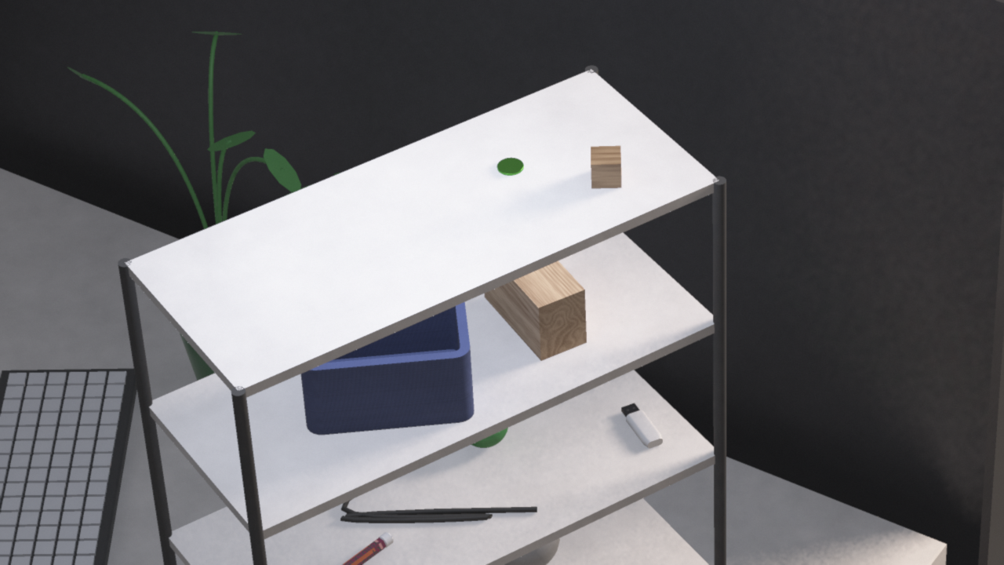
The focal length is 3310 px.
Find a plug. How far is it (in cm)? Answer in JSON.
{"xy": [642, 426], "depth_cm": 262.3}
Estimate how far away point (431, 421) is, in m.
2.442
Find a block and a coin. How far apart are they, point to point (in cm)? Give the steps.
Block: at (605, 166), depth ≈ 241.9 cm
Coin: at (510, 166), depth ≈ 245.4 cm
Offset in the image plane ≈ 7.0 cm
Depth offset = 245.4 − 241.9 = 3.5 cm
Total distance = √(offset in the image plane² + depth offset²) = √(7.0² + 3.5²) = 7.8 cm
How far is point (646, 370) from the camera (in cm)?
308.8
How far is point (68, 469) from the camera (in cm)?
302.1
